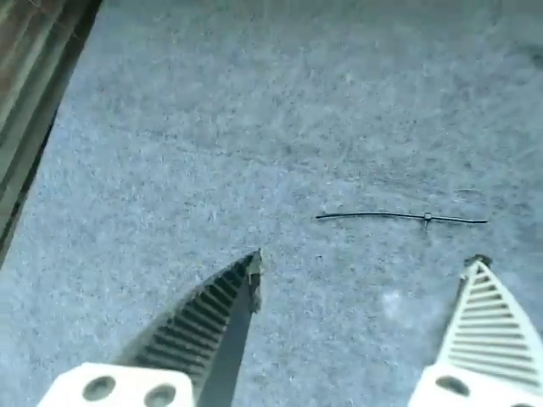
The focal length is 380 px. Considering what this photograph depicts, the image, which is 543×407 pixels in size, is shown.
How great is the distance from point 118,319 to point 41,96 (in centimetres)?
25.0

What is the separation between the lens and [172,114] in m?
0.344

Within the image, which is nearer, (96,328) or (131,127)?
(96,328)

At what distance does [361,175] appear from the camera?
0.274m

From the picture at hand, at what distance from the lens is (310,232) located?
27.9cm

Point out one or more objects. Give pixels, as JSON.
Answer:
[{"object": "black cable tie", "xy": [428, 215]}]

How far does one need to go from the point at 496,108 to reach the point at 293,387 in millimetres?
230

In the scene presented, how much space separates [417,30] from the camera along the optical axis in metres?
0.281

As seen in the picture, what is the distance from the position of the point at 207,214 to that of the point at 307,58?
149 mm

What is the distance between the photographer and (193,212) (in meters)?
0.317

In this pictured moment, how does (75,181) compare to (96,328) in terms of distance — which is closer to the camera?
(96,328)

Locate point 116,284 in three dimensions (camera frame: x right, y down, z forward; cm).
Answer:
(-13.2, 7.0, 32.9)

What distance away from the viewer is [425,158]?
261 mm

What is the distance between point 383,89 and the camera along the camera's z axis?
281 mm

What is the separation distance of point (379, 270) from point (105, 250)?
23.4 centimetres

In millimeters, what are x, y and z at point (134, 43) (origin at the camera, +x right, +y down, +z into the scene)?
(-134, -157, 378)

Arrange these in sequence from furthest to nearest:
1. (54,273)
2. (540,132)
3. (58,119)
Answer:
1. (58,119)
2. (54,273)
3. (540,132)

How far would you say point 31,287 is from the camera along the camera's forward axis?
0.362m
